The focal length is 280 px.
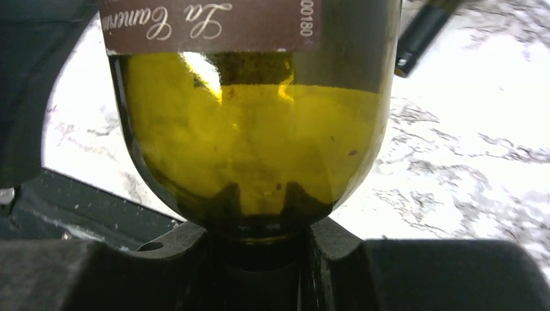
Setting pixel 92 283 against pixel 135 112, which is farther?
pixel 135 112

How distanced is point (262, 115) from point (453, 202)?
307mm

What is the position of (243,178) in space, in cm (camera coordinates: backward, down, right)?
(-7.3, 0.5, -0.9)

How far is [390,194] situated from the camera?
30.8 centimetres

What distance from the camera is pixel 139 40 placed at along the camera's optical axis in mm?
68

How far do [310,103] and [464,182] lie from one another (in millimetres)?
298

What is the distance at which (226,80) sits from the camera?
0.065 m

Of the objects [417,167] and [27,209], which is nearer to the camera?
[417,167]

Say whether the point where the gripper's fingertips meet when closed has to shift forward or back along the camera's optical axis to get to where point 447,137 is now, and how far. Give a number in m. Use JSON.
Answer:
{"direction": "forward", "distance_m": 0.144}

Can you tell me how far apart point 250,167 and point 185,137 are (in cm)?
1.8

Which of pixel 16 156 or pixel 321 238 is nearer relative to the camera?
pixel 321 238

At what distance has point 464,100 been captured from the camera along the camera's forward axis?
11.30 inches

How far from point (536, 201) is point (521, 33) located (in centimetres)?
17.1

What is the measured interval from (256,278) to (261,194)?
4.1 centimetres

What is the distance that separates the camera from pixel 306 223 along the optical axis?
87 millimetres

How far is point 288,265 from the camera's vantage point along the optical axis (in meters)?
0.102

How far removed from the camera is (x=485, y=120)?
0.939 ft

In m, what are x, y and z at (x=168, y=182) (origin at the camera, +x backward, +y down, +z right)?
(-0.079, 0.007, -0.030)

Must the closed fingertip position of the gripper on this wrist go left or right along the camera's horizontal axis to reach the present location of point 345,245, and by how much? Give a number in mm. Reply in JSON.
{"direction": "right", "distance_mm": 23}

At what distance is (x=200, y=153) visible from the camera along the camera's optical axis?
7.2 centimetres

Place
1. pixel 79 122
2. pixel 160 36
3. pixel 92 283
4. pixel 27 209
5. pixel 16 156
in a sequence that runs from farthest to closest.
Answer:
pixel 27 209, pixel 79 122, pixel 16 156, pixel 160 36, pixel 92 283

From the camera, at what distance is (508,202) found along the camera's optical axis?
29.2 centimetres

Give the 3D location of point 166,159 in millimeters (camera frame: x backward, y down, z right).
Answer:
(-75, 0, -30)

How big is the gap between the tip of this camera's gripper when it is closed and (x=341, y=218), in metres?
0.193

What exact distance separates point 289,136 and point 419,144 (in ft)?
0.892

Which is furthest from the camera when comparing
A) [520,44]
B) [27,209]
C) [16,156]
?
[27,209]

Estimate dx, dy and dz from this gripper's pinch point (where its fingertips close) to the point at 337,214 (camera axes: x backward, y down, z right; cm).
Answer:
(-16.9, 4.5, 7.4)
